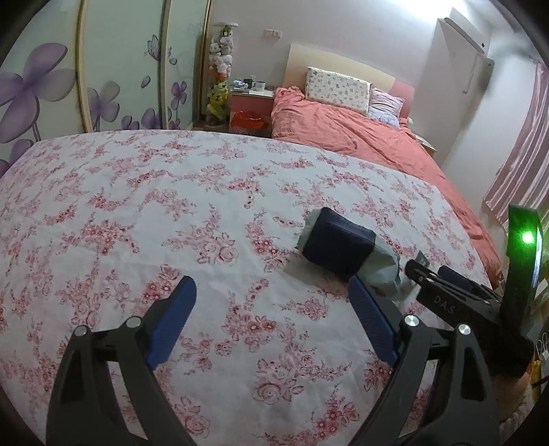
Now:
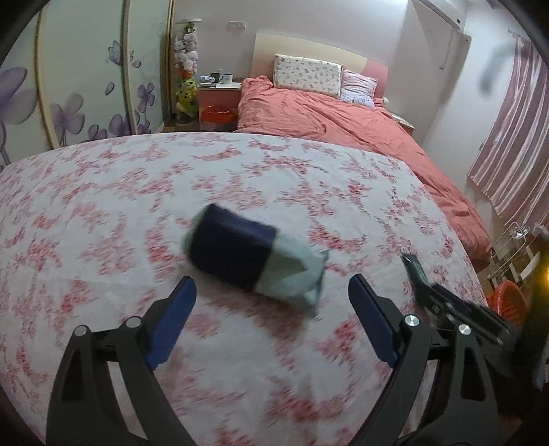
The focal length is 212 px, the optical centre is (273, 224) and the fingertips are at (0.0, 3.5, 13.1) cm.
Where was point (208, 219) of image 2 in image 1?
[322, 218]
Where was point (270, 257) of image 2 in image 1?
[372, 253]
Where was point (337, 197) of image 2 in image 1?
[393, 212]
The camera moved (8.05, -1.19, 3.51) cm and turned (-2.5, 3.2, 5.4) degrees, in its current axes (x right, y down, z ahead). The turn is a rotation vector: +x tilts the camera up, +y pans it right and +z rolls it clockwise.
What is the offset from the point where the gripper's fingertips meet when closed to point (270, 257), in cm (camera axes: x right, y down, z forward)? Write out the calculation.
Match in image 1: (372, 253)
Lens distortion: too large to triangulate
Depth by eye ≈ 14.0 cm
Right of the camera = (x - centre x) × depth / focal length = (270 - 273) × 14.0 / 212 = -0.2 cm
Down from the camera = (y - centre y) × depth / focal length = (257 - 224) × 14.0 / 212 = 2.2 cm
From the fingertips = (right, down, depth) - fingertips = (-0.2, 2.2, 14.0) - (0.0, 3.5, 13.1) = (-0.2, -1.3, 0.9) cm
Is that point where the fingertips would close? maybe
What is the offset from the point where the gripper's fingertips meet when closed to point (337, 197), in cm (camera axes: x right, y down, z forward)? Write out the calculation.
Match in image 1: (393, 212)
Lens distortion: too large to triangulate
Depth by eye ≈ 25.1 cm
Right of the camera ≈ 7.8 cm
Down from the camera ≈ -3.3 cm
From the fingertips = (right, down, depth) - fingertips = (7.8, -3.3, 25.1) - (0.0, 3.5, 13.1) = (7.8, -6.8, 12.0) cm
Is that point where the fingertips would close? no
